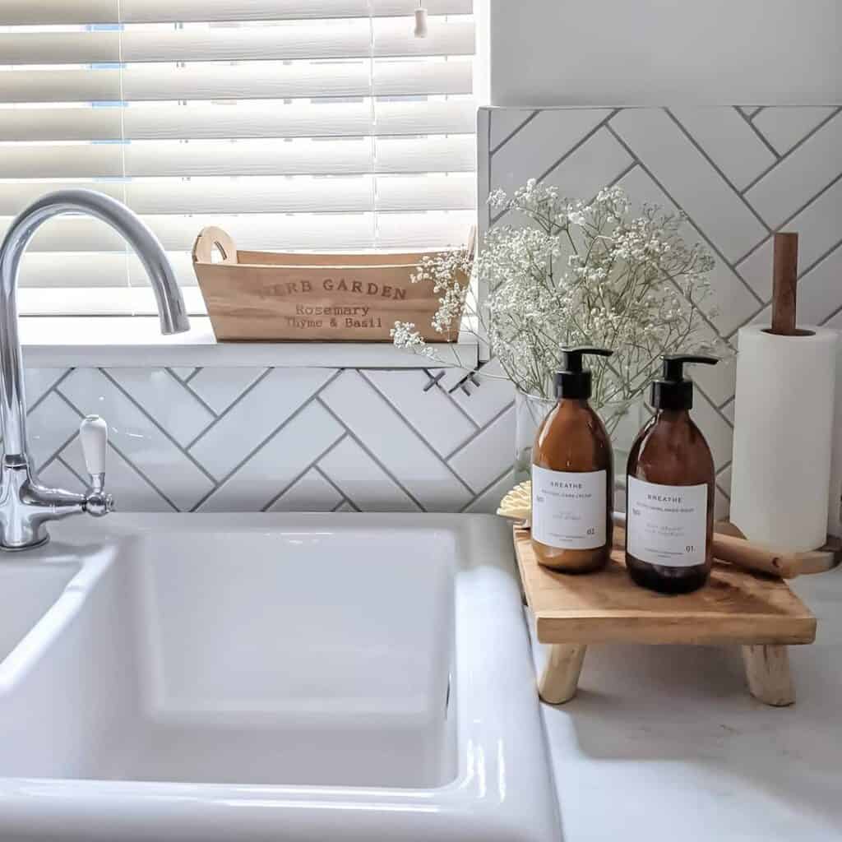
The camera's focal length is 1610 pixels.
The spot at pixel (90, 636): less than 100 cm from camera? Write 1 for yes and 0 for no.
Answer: 0
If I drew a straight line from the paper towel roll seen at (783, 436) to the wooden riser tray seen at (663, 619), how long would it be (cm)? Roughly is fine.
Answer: My estimate is 35 cm.
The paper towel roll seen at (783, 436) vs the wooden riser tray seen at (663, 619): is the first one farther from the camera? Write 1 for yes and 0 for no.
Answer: 1
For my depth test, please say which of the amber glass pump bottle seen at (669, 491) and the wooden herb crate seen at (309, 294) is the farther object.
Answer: The wooden herb crate is the more distant one.
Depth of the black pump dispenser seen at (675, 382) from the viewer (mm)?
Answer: Depth: 1403 mm.
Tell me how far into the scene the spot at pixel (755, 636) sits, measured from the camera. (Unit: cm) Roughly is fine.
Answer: Its depth is about 137 cm.
